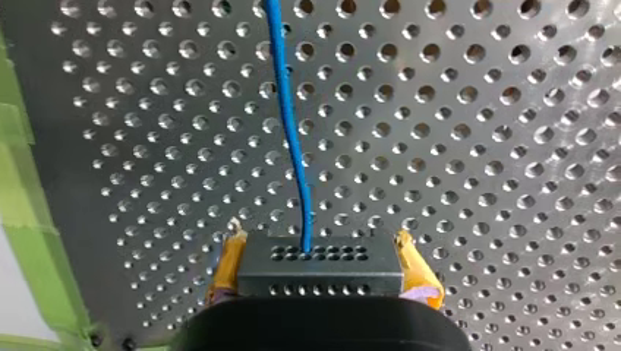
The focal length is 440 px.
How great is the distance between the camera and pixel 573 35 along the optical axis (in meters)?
0.20

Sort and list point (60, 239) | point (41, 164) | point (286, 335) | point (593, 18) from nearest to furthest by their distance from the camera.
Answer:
point (286, 335) < point (593, 18) < point (41, 164) < point (60, 239)

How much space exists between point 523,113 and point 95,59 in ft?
0.73

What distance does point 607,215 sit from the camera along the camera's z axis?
24.1 centimetres

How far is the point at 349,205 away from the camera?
26.1 cm

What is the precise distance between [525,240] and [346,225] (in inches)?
4.07

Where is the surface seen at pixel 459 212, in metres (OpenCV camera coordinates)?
(0.084, 0.014, 0.253)

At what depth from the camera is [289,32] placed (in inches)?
8.51

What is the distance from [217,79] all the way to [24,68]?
0.364 ft

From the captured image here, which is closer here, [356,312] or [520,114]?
[356,312]

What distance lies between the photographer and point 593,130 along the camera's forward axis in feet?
0.72

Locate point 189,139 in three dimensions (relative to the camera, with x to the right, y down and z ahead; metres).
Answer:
(-0.072, -0.028, 0.257)

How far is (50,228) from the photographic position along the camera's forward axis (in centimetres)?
30.7

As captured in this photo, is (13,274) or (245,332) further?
(13,274)

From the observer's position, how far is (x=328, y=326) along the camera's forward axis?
0.254 feet

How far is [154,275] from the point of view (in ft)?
1.03

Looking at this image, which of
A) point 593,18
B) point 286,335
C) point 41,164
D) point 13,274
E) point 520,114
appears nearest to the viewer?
point 286,335

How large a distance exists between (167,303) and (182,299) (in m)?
0.01

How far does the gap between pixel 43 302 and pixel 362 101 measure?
11.87 inches

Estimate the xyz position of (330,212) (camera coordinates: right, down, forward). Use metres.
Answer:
(0.011, 0.015, 0.266)

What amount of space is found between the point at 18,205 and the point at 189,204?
12.4cm

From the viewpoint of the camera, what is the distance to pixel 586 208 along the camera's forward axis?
0.789ft

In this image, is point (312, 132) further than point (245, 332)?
Yes
